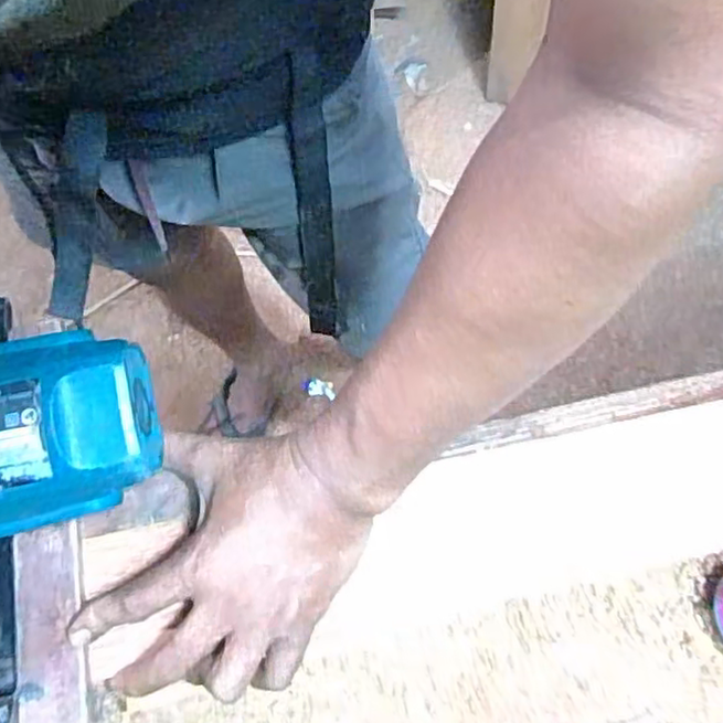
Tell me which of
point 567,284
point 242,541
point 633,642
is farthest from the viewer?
point 633,642

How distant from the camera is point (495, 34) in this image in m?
1.292

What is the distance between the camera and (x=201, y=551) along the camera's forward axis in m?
0.386

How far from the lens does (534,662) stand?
0.527 meters

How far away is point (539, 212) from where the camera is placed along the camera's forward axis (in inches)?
10.53

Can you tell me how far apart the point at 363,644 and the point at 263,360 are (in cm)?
65.7

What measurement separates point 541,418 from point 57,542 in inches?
14.23

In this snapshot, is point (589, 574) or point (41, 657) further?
point (589, 574)

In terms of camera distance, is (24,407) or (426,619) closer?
(24,407)

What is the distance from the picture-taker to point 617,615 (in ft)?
1.772

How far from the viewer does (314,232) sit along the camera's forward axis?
21.39 inches

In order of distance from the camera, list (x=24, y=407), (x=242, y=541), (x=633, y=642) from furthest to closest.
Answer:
1. (x=633, y=642)
2. (x=242, y=541)
3. (x=24, y=407)

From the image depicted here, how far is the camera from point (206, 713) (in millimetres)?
510

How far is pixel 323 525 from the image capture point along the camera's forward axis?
39.5 centimetres

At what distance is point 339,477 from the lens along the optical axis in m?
0.380

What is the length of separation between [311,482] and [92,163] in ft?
0.725

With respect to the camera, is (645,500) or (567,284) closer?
(567,284)

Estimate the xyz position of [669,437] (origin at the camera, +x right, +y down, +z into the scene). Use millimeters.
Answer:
(219, 51, 563)

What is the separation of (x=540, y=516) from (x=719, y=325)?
935mm

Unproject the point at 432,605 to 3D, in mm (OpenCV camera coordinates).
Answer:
(46, 165, 540)

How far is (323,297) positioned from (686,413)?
0.283 m

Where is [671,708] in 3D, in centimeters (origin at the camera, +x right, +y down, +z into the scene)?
(19.6, 21.8, 52.4)

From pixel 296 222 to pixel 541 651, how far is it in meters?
0.336
